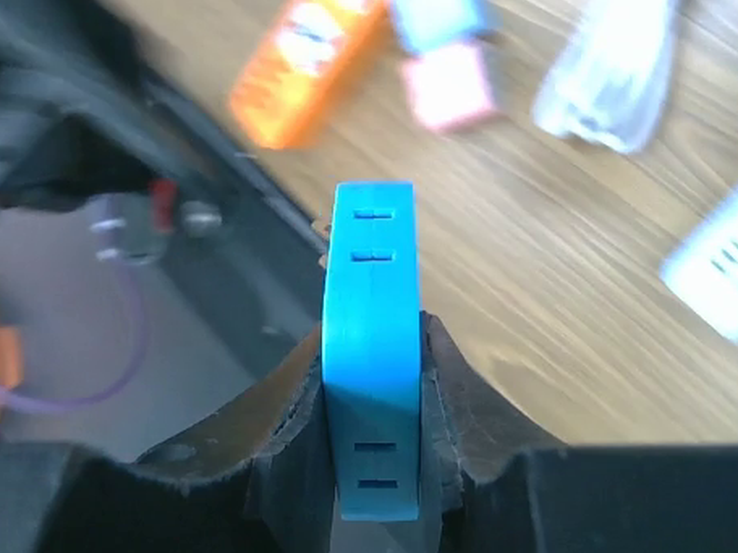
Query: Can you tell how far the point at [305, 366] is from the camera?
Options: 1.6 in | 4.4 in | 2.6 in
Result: 4.4 in
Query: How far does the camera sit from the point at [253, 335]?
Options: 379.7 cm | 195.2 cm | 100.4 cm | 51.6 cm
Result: 51.6 cm
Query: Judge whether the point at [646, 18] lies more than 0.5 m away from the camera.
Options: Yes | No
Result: No
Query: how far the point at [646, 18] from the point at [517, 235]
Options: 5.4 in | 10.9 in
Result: 5.4 in
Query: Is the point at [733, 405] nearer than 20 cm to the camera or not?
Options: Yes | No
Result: No
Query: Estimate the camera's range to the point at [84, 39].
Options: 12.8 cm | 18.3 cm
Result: 18.3 cm
